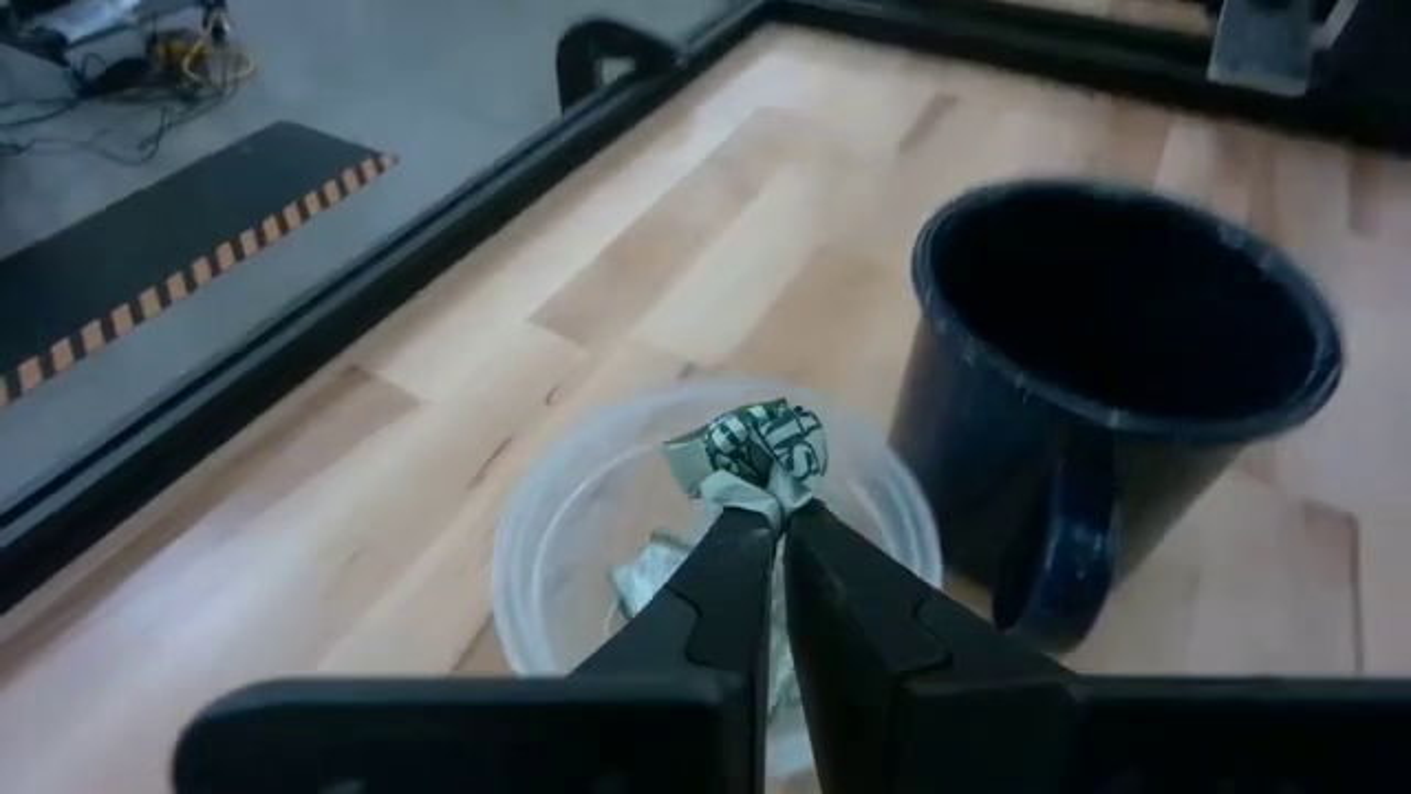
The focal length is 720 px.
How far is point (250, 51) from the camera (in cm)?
265.2
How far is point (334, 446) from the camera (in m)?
0.270
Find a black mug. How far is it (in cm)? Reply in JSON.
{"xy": [1129, 349], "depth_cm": 23.7}
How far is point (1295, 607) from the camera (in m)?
0.225
